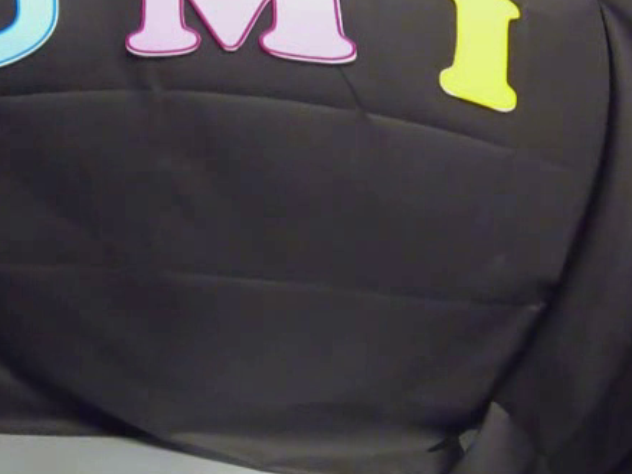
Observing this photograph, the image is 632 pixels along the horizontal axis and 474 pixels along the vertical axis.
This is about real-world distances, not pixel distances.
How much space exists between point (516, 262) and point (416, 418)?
477 millimetres

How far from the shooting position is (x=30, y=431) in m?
0.899

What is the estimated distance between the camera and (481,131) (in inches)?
31.20

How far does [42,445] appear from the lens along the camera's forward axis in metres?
0.880

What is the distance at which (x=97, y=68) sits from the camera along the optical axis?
2.110ft

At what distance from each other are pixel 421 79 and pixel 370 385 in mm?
698

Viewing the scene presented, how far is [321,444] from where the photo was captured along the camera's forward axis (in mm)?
1013

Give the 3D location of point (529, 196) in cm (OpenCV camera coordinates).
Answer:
(43.2, -11.7, 85.6)

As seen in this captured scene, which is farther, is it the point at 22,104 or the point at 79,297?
the point at 79,297

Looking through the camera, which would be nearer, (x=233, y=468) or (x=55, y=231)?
(x=55, y=231)

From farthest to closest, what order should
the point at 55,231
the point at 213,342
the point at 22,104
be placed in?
the point at 213,342, the point at 55,231, the point at 22,104

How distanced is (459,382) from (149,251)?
755 mm

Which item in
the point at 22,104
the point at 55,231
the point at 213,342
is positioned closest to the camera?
the point at 22,104

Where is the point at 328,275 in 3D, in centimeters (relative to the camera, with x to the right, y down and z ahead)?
(2.4, 7.8, 84.5)

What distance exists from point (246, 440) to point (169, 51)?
36.81 inches

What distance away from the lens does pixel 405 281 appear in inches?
34.47

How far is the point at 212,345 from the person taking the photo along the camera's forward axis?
863 millimetres

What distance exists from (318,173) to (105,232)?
1.253ft

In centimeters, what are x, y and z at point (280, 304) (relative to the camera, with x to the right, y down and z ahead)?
(-6.7, 14.2, 85.2)

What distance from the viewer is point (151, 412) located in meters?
0.914

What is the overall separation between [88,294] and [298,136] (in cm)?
50.3

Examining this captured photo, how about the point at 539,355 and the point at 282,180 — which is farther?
the point at 539,355

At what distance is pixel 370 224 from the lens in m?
0.822
